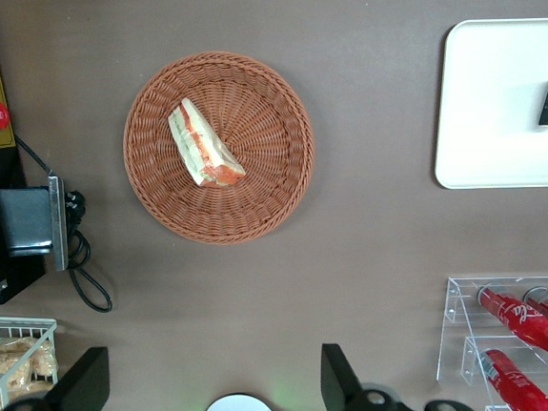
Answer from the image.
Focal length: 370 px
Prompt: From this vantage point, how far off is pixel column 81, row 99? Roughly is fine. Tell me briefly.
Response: Depth: 60 cm.

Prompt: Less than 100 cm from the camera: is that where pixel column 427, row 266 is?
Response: Yes.

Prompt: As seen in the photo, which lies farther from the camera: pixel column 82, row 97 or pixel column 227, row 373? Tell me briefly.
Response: Pixel column 227, row 373, it's more distant.

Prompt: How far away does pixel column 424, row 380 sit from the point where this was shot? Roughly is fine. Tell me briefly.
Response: Roughly 72 cm.

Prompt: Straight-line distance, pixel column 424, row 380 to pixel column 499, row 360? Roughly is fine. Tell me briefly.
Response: Just about 15 cm.

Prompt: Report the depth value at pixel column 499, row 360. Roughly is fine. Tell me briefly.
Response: 63 cm or so.

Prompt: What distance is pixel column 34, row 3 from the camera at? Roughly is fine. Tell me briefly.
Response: Estimated at 56 cm.

